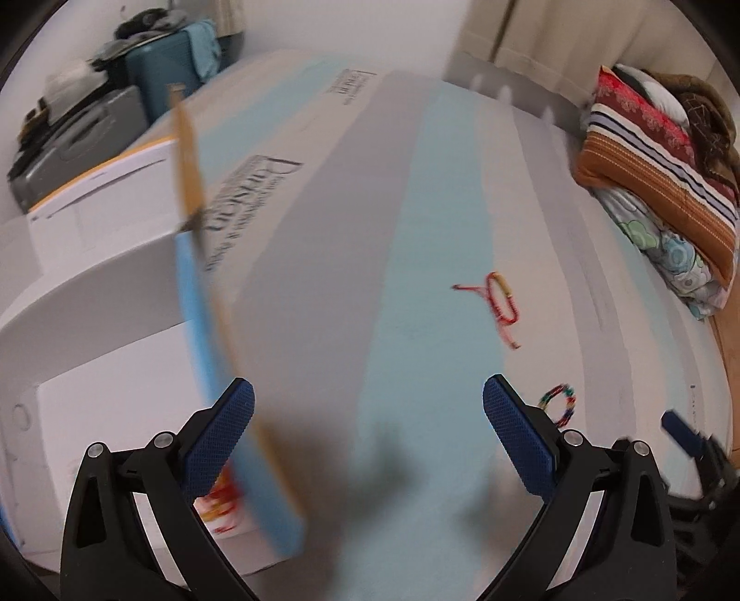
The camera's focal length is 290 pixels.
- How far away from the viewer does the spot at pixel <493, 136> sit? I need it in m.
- 0.623 m
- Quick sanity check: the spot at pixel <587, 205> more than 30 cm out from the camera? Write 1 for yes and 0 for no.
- 1
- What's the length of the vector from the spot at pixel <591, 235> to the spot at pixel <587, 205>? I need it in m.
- 0.160 m
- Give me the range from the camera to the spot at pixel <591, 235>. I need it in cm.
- 49.5 cm
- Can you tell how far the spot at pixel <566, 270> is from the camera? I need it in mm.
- 405 mm
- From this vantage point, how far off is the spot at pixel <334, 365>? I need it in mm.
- 265 mm
